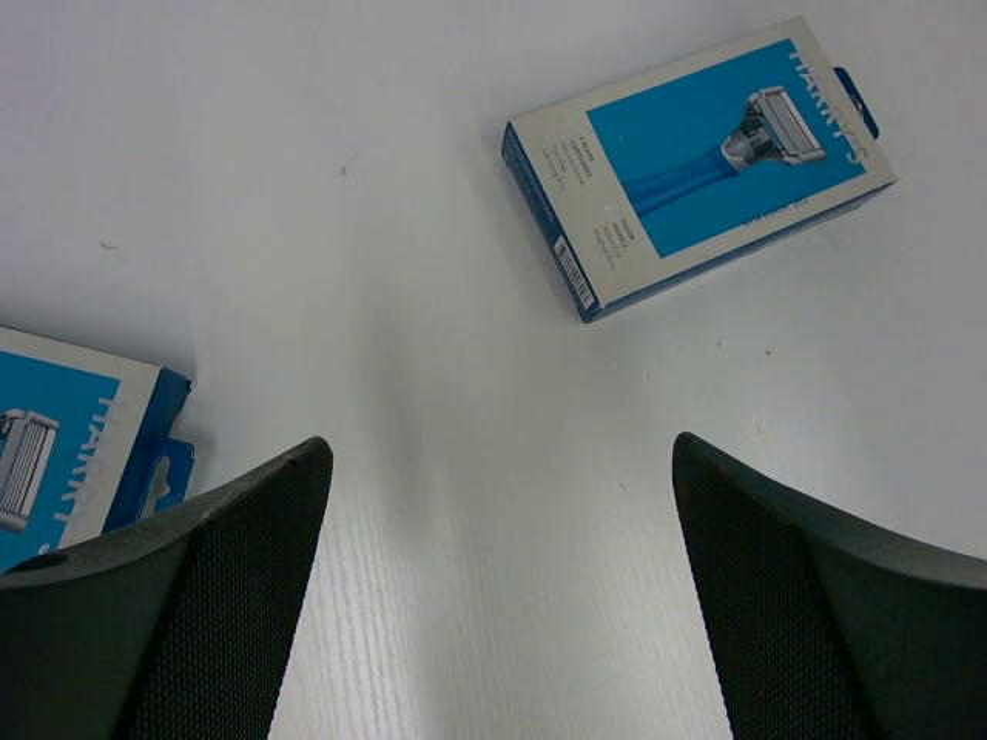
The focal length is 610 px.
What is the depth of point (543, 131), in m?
0.313
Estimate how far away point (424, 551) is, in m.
0.305
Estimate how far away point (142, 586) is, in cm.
7.2
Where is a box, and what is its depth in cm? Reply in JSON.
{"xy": [656, 176], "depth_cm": 31.7}
